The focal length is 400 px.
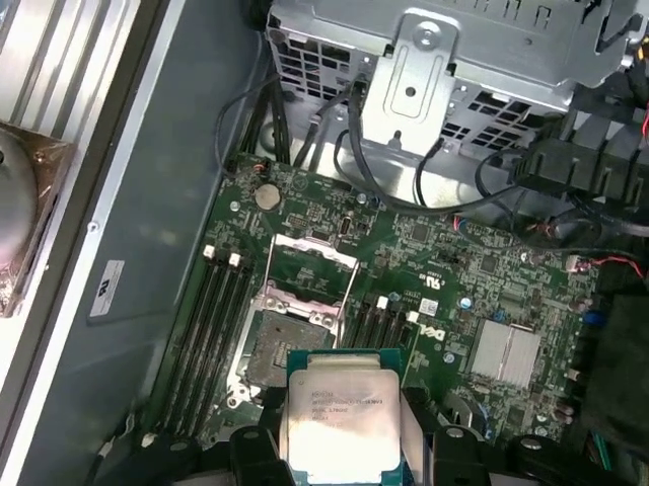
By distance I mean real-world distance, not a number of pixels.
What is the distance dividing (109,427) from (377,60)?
29.7cm

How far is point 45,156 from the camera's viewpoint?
1.119 feet

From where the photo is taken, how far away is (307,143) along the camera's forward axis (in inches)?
13.23

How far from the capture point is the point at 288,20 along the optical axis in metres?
0.248

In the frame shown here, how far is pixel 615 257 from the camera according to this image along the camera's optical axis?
297 mm

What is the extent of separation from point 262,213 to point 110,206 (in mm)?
155

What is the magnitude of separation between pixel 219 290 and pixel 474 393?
21.2 centimetres

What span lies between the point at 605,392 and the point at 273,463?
0.269 m

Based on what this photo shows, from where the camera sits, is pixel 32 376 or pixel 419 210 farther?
pixel 419 210

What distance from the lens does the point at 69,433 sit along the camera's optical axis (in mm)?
218

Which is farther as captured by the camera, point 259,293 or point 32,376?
point 259,293

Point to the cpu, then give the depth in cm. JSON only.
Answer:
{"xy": [340, 426], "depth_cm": 15.3}

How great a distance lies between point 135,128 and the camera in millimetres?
173

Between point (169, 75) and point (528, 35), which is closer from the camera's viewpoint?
point (169, 75)

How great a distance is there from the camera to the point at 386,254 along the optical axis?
31.5 cm

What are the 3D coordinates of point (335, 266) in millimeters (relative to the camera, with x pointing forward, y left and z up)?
(316, -10, -15)

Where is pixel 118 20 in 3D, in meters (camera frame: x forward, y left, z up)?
(0.358, 0.183, 0.204)

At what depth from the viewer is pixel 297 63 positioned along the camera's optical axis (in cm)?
28.5
